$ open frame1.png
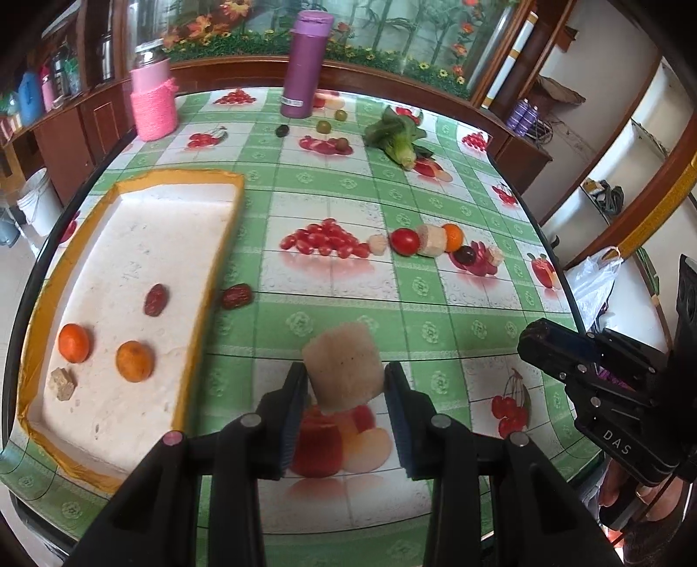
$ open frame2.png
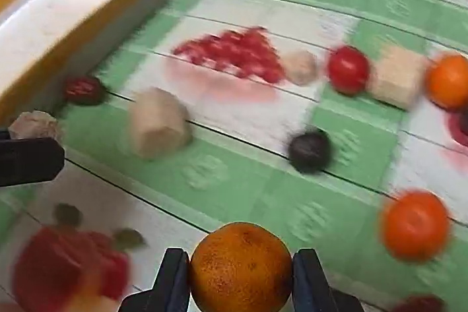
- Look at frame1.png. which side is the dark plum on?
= right
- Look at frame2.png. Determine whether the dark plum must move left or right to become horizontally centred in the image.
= left
